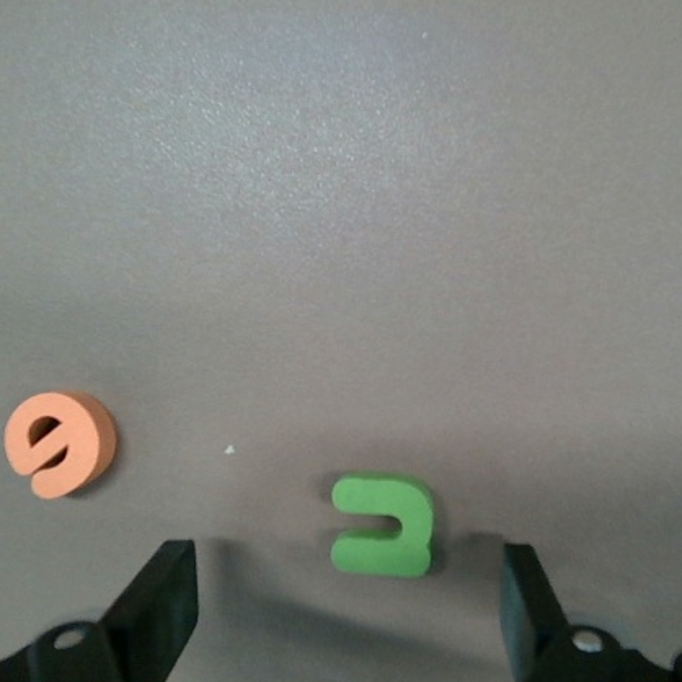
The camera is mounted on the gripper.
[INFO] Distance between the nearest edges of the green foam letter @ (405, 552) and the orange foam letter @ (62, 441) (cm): 6 centimeters
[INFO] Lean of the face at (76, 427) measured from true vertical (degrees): 89 degrees
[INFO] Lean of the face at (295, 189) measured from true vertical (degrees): 90 degrees
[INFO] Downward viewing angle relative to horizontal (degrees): 79 degrees
